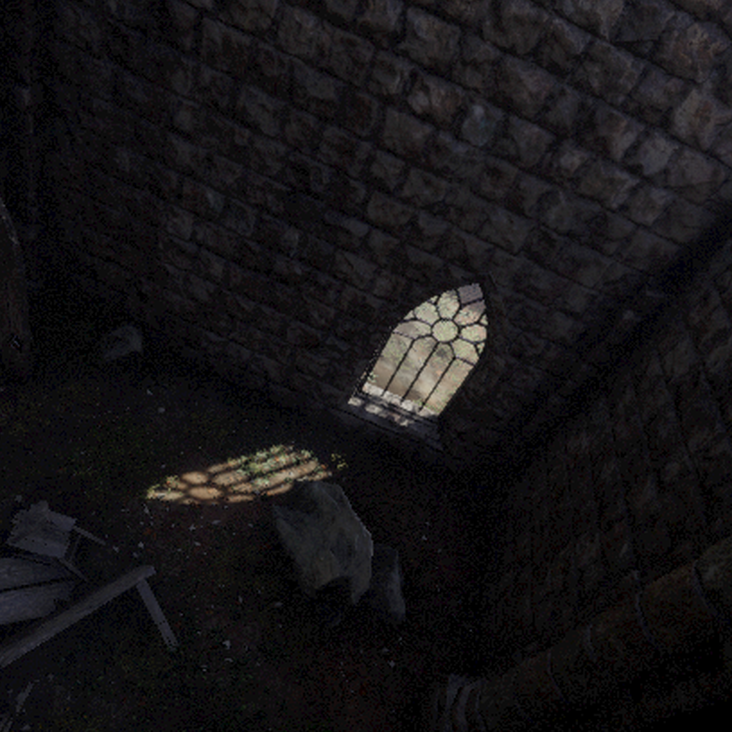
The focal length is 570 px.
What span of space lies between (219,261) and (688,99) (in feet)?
20.0

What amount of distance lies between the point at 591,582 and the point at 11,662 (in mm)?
6646

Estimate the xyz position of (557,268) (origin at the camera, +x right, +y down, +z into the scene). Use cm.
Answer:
(251, -124, 791)

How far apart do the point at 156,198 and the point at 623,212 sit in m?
6.15

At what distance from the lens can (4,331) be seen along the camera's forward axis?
25.7 ft

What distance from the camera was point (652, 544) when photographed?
589cm

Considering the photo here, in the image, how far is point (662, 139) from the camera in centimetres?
688

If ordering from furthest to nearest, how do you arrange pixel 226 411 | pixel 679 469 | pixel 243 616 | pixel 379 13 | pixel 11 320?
pixel 226 411
pixel 11 320
pixel 243 616
pixel 379 13
pixel 679 469

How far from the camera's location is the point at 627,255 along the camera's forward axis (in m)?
7.70

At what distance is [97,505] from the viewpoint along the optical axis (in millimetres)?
7481

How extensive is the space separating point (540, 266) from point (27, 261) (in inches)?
302

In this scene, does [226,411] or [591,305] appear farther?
[226,411]

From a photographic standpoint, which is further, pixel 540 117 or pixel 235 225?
pixel 235 225

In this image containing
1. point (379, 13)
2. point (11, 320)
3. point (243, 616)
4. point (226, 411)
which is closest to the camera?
point (379, 13)

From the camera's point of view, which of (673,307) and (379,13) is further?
(673,307)

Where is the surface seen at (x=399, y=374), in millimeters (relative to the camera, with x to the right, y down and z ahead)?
(672, 231, 12170)

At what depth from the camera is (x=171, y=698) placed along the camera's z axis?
6.15 m

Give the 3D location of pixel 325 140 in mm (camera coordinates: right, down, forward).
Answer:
(-518, -2721, 7412)

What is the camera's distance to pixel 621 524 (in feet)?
21.3

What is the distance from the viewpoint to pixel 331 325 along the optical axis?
8999mm

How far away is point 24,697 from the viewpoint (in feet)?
18.7

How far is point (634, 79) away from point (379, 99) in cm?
272

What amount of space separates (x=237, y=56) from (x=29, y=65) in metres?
2.60
